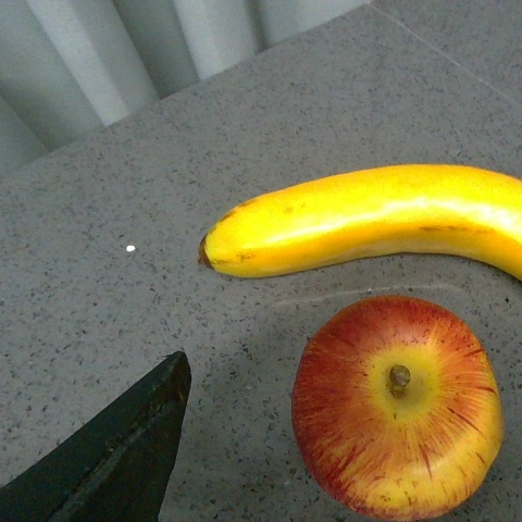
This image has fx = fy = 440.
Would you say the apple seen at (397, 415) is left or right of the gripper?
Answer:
right
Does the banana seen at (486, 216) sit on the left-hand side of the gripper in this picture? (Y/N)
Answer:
N.
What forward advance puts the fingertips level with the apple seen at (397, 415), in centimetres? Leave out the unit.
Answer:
0.9
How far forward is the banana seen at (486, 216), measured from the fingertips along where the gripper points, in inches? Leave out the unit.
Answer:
3.8
